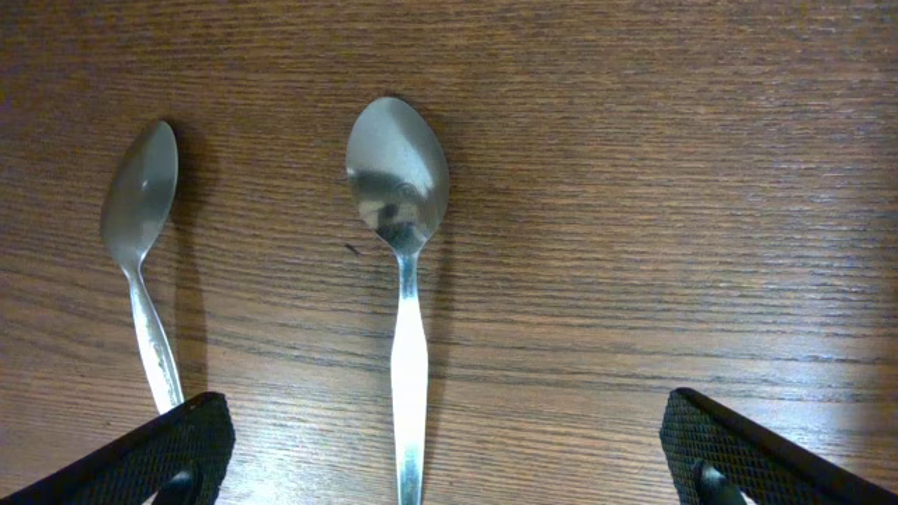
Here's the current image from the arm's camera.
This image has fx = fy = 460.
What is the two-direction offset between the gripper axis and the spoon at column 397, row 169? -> Left 0.013 metres / up 0.038 metres
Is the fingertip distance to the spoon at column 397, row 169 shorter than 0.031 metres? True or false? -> False
